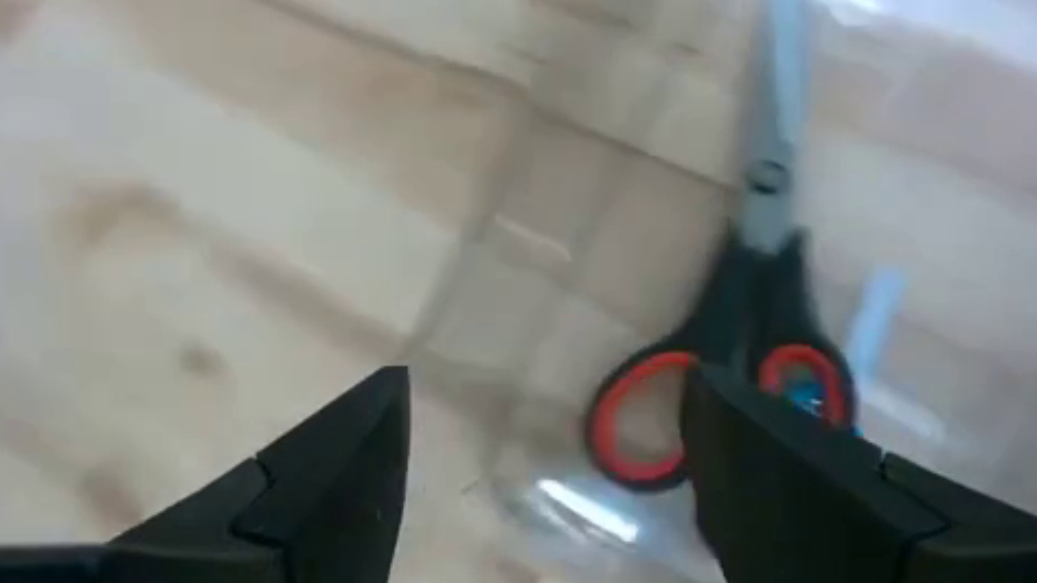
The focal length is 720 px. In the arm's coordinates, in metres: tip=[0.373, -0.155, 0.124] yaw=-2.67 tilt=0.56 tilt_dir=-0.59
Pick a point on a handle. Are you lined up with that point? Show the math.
Handle: pixel (643, 474)
Spot straight below the gripper: (644, 388)
Gap right in the picture ~ 0.000 m
Gap up in the picture ~ -0.027 m
Picture right, in the arm's axes = (cos(yaw), sin(yaw)) = (cos(-2.67), sin(-2.67)) = (-0.891, -0.454)
Picture up, in the arm's axes = (-sin(yaw), cos(yaw)) = (0.454, -0.891)
Move = gap right * picture right + gap up * picture up = 0.000 * (-0.891, -0.454) + (-0.027) * (0.454, -0.891) = (-0.012, 0.024) m
Goal = tip + move = (0.373, -0.155) + (-0.012, 0.024) = (0.361, -0.131) m
Length of the move = sqrt((-0.012)**2 + 0.024**2) = 0.027 m
Lined up (within 0.02 m)? 0.027 >= 0.02, so no
